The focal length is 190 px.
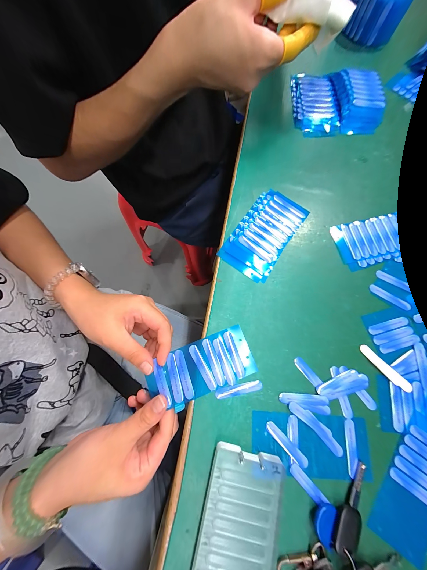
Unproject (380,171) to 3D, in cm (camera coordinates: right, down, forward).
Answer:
(25.7, -17.4, 29.0)

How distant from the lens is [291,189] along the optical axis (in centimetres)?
27.8

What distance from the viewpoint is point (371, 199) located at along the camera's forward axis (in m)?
0.274

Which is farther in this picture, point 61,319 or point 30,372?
point 61,319

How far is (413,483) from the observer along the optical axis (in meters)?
0.186

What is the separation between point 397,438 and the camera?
0.644 ft

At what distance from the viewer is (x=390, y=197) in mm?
275

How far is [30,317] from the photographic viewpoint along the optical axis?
206 millimetres

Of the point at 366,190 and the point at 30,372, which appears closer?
the point at 30,372

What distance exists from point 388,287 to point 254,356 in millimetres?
195

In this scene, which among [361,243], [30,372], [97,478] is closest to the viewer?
[97,478]

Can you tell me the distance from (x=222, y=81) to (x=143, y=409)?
0.371 metres

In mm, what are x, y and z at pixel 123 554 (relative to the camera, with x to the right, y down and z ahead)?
(-166, 497, 348)

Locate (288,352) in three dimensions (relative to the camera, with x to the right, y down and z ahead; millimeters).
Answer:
(86, 77, 215)

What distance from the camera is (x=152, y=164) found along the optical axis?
15.10 inches

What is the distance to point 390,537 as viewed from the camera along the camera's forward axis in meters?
0.176

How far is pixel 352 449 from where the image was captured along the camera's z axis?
0.192 meters

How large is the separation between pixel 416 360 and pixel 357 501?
157 mm

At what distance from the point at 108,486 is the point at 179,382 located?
0.319 ft

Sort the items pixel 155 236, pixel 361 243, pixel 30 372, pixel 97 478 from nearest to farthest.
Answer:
pixel 97 478
pixel 30 372
pixel 361 243
pixel 155 236

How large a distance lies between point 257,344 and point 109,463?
17.6cm

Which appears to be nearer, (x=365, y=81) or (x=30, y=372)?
(x=30, y=372)

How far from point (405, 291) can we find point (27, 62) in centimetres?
48.5
